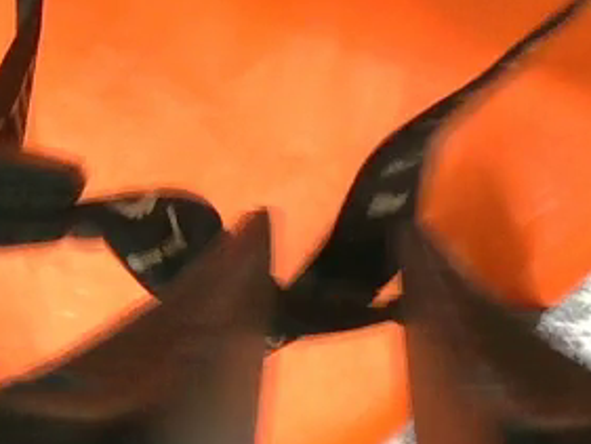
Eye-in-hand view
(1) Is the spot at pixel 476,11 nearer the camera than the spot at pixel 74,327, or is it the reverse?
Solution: the spot at pixel 476,11
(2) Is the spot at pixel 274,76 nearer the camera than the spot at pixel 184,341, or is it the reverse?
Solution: the spot at pixel 184,341
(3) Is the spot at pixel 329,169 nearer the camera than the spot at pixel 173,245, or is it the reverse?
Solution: the spot at pixel 173,245
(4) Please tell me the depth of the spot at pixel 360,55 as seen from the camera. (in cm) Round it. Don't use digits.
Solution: twenty-one centimetres
